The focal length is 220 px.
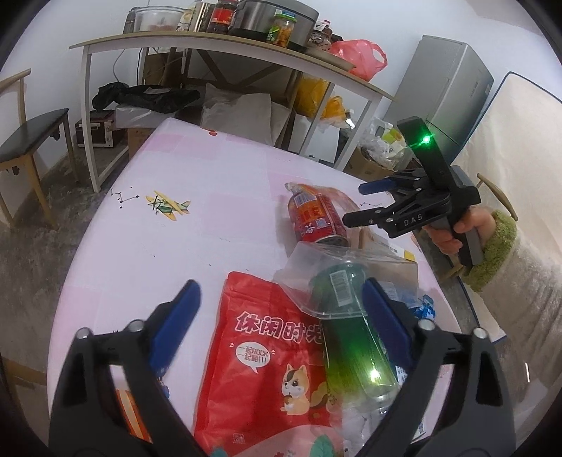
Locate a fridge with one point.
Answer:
(453, 84)

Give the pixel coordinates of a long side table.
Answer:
(211,46)

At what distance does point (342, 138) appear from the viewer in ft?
5.251

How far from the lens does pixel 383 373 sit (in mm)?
134

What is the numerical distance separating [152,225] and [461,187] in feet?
1.198

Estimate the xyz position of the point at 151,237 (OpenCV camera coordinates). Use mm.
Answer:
(-160, 17, 230)

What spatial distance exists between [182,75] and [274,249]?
173.6 cm

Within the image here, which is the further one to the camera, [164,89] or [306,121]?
[306,121]

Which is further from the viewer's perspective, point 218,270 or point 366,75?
point 366,75

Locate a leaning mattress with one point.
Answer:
[509, 141]

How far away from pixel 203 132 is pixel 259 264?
1.261 ft

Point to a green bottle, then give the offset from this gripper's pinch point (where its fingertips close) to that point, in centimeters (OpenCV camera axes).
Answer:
(351,338), offset (6.0, 6.4, 3.1)

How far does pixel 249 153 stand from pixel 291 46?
42.2 centimetres

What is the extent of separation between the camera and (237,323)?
189mm

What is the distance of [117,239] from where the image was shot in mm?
206

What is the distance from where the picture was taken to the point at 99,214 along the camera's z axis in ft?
0.722

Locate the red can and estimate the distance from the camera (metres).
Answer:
[313, 218], 0.265 metres

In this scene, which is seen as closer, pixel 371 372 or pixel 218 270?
pixel 371 372

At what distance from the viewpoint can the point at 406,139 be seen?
17.9 cm

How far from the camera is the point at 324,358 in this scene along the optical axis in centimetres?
17.3

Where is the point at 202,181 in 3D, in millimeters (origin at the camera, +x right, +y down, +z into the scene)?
(-133, -70, 338)

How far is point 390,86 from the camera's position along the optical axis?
5.392 feet

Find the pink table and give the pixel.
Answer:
[176, 229]
